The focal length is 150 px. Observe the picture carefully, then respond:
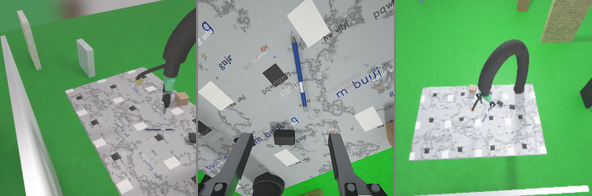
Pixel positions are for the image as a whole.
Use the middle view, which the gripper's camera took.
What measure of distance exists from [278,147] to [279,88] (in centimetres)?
15.9

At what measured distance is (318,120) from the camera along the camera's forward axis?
309 mm

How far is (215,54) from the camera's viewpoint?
25.2cm

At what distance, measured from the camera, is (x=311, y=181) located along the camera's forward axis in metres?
1.876

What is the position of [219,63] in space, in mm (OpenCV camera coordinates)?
(-129, -58, 260)

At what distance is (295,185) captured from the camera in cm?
195.4

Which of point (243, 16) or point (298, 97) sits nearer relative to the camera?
point (243, 16)

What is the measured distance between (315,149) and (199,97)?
271mm

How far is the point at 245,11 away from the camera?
21.6 cm

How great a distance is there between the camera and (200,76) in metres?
0.275

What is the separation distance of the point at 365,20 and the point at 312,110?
0.575ft

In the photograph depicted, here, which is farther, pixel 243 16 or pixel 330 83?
pixel 330 83

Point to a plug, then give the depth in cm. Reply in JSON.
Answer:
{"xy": [284, 137], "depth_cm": 30.9}

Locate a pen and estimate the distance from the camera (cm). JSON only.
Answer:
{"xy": [299, 73], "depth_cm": 25.0}

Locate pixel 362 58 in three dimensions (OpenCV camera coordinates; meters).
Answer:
(0.108, -0.065, 0.237)

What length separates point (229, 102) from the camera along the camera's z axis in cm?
30.0

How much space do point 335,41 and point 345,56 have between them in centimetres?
2.9

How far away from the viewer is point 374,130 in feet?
1.029
